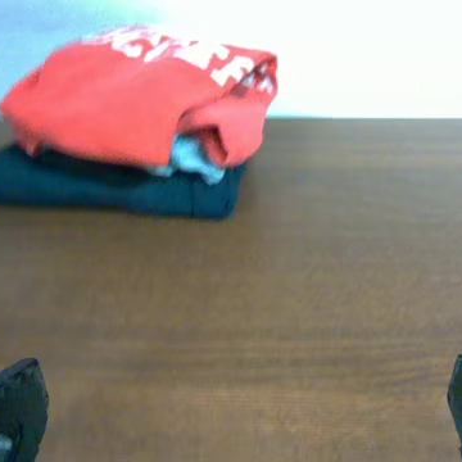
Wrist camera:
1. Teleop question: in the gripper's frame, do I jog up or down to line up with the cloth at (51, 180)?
You'd move down.
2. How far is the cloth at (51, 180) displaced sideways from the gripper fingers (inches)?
Close to 7.2 inches left.
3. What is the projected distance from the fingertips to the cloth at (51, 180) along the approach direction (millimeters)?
It's 288 millimeters.
